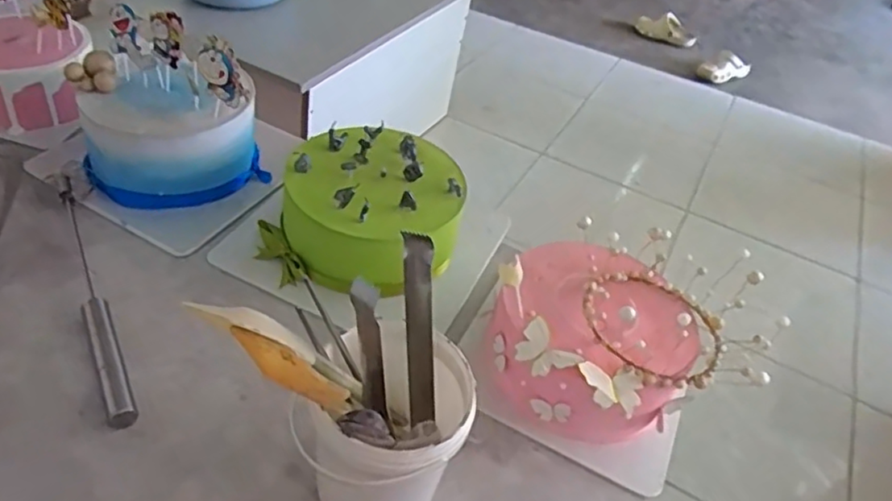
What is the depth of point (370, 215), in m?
0.665
